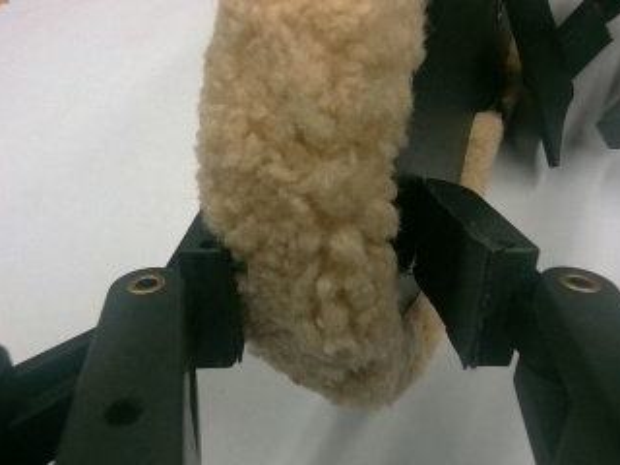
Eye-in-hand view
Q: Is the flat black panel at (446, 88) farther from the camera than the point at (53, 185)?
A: no
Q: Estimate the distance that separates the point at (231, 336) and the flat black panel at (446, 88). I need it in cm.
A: Looks like 8.3 centimeters.
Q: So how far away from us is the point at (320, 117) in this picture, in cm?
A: Around 7.3 centimeters.
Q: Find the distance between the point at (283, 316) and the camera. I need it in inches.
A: Depth: 3.3 inches.
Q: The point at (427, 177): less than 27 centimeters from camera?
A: yes
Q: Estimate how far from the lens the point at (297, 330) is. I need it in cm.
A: 8.5 centimeters or so.
